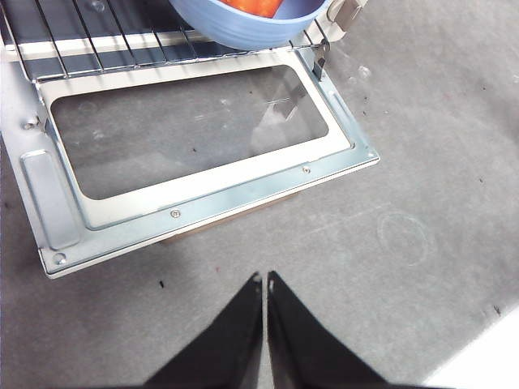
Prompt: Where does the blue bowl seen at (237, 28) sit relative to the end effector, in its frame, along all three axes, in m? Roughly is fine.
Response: Left 0.02 m, up 0.09 m and forward 0.17 m.

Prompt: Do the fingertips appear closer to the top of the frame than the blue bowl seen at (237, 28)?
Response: No.

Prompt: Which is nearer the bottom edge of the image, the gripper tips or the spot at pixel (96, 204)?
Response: The gripper tips.

